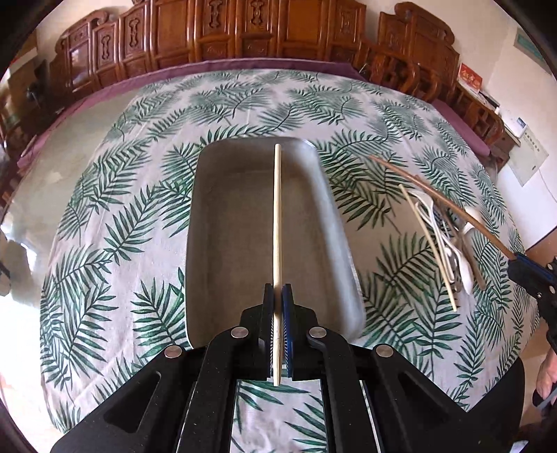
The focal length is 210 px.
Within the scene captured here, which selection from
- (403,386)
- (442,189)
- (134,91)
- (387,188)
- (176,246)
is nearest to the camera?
(403,386)

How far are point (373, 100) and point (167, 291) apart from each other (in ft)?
1.889

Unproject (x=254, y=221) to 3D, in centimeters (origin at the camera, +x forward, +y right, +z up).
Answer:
(22.4, -2.5, 1.7)

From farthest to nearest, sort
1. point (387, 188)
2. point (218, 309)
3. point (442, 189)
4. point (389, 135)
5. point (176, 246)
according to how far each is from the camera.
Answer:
point (389, 135) → point (442, 189) → point (387, 188) → point (176, 246) → point (218, 309)

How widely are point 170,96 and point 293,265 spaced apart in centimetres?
46.9

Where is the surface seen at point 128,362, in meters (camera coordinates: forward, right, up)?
(0.141, -0.144, -0.121)

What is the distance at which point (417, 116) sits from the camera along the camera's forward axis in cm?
42.9

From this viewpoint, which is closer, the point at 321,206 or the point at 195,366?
the point at 195,366

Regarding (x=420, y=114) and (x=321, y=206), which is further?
(x=420, y=114)

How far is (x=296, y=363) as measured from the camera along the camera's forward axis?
0.067m

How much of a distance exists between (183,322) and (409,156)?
425mm

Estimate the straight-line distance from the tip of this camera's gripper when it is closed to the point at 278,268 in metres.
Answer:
0.015

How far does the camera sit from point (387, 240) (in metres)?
0.229

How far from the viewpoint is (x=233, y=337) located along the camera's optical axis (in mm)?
76

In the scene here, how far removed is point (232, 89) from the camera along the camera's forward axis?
0.380 metres

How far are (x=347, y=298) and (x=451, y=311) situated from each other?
0.166 meters

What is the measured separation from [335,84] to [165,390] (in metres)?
0.628

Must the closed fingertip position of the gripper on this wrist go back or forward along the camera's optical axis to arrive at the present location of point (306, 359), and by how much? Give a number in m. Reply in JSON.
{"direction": "back", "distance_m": 0.061}

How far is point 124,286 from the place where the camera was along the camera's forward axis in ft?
0.581

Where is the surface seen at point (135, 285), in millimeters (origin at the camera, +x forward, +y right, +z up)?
(180, -145, -49)

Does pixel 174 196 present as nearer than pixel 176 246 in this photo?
No

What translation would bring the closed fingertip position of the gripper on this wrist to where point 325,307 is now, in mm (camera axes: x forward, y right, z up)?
(57, 44, -30)

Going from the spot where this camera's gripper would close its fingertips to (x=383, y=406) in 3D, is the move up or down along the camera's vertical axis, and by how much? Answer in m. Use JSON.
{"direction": "down", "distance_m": 0.019}

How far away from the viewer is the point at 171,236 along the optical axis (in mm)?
209

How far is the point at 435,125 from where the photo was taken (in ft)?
1.408

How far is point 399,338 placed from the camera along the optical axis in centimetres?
17.5

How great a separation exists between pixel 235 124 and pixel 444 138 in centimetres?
52.2
